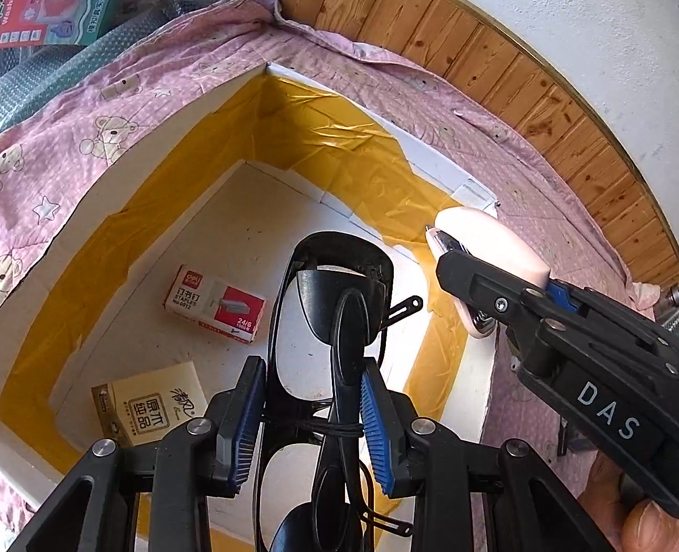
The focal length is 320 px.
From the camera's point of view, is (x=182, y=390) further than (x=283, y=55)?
No

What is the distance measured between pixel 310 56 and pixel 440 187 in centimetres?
38.4

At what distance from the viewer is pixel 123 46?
1.033ft

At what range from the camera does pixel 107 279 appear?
16.8 cm

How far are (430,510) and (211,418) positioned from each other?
63 mm

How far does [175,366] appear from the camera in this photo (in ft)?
0.60

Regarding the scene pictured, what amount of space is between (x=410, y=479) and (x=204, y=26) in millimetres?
591

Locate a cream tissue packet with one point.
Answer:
(153, 409)

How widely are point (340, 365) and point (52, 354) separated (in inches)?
6.72

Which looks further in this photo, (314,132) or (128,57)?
(128,57)

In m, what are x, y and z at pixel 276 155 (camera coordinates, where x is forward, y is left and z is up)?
(0.289, 0.058, 0.115)

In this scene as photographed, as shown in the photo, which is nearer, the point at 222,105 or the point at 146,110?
the point at 222,105

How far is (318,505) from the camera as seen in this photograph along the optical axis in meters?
0.09

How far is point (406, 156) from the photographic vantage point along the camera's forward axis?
24.7cm

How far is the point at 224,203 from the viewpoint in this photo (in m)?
0.28

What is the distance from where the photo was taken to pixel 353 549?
8.4cm

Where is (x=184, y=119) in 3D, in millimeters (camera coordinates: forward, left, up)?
(165, 93, 98)

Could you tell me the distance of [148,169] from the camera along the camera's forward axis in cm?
15.9
